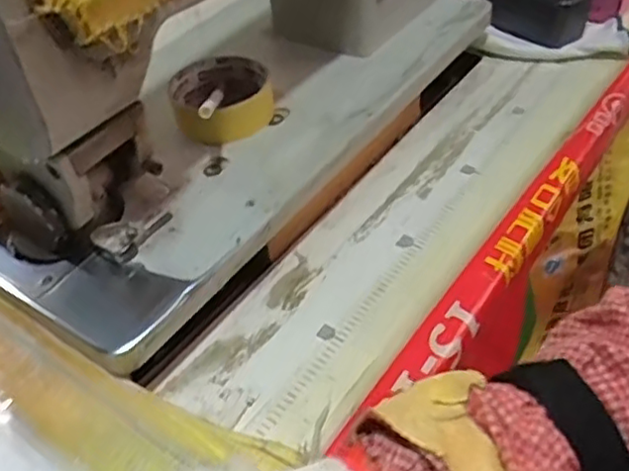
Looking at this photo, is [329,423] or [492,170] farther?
[492,170]

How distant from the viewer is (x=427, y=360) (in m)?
0.40

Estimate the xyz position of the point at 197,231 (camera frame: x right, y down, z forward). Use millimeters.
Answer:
(-78, -3, 435)

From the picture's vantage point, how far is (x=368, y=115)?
50.3 cm

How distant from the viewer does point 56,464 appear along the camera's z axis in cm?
34.2

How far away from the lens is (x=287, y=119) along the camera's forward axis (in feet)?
1.72

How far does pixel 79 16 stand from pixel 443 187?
312mm

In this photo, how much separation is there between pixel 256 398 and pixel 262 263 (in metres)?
0.12

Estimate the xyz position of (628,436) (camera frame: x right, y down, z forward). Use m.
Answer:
(0.120, 0.077, 0.251)

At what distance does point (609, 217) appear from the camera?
79.4cm

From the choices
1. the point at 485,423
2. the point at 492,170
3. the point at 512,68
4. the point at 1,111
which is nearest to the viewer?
the point at 485,423

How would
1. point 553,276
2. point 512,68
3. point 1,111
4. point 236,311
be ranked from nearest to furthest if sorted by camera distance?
point 1,111, point 236,311, point 512,68, point 553,276

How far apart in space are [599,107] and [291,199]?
0.32m

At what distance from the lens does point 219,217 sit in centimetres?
44.5

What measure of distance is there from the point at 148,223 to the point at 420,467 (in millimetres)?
268

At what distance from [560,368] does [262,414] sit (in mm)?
186

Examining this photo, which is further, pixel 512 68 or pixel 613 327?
pixel 512 68

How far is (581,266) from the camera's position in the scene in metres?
0.81

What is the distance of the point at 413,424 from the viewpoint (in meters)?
0.24

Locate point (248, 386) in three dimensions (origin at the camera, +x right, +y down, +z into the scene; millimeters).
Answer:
(-41, 93, 403)

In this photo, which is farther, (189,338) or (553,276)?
(553,276)

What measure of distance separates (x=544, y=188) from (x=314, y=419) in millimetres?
265

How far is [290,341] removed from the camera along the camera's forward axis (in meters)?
0.42
